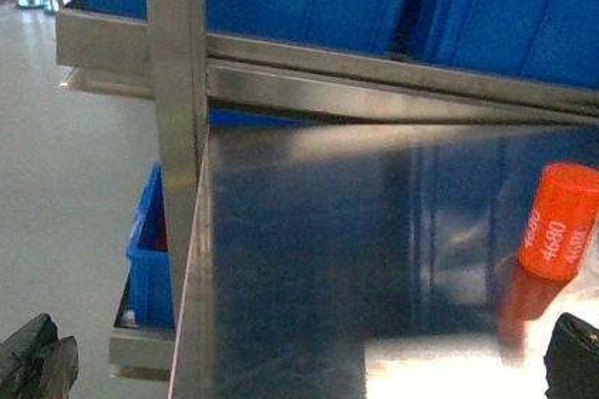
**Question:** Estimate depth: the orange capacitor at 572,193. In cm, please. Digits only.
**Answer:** 41.9

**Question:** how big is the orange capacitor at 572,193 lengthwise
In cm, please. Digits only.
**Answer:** 9.3

